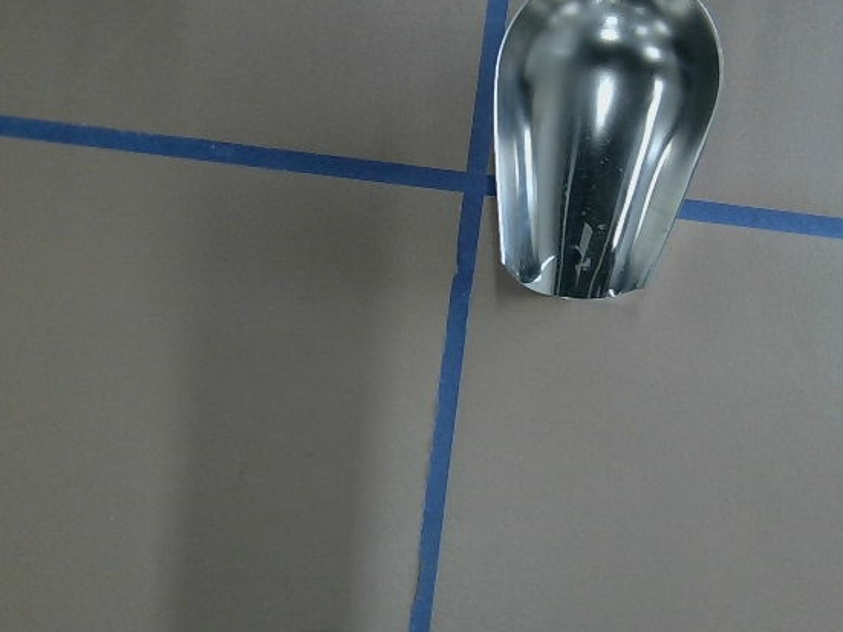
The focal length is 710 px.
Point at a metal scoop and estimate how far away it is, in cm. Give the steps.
Location: (609, 57)
Edge pixels: (495, 94), (714, 100)
Apparent size = sqrt((714 - 495)**2 + (100 - 94)**2) = 219 px
Physical size ~ 9.5 cm
Distance = focal length * physical size / apparent size = 710 * 9.5 / 219 = 30.8 cm
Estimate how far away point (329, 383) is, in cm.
33.9
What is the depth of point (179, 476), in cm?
33.7
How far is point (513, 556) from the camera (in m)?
0.341
